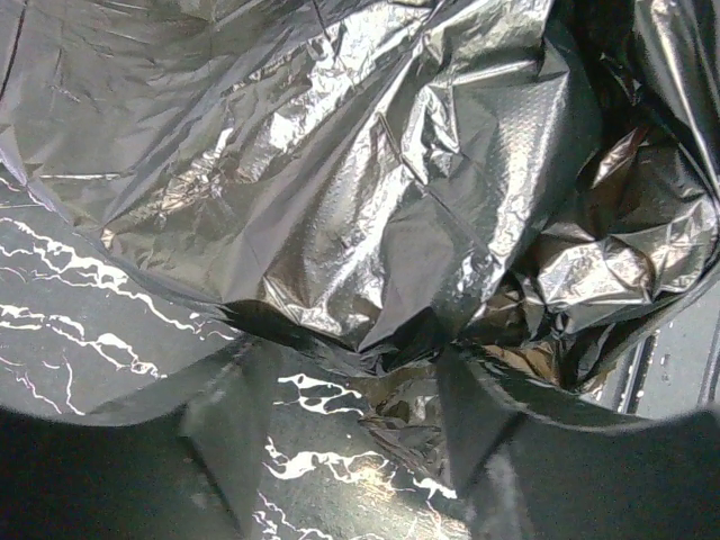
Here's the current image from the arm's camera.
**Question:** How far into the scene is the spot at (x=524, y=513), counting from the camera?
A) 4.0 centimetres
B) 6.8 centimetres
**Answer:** B

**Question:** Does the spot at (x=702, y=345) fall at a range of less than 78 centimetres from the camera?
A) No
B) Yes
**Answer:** B

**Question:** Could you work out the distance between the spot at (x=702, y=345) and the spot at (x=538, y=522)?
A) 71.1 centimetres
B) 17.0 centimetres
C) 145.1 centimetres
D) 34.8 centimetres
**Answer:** D

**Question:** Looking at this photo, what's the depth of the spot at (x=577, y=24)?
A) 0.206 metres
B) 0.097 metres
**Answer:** B

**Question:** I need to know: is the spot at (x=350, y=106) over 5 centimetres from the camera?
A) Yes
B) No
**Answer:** A

